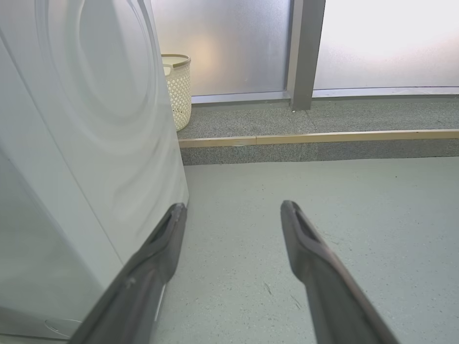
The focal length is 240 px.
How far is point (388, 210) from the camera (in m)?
0.792
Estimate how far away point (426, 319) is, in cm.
50.7
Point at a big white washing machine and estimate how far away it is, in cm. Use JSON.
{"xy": [55, 182], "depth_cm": 25.4}
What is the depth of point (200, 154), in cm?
102.8
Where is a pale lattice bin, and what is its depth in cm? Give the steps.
Location: (176, 62)
Endpoints: (175, 54), (186, 124)
Apparent size = √((186 - 175)² + (124 - 54)²) = 71 px
Actual size ≈ 27.1 cm
Distance from the camera = focal length × actual size / apparent size = 240 × 27.1 / 71 = 91.6 cm
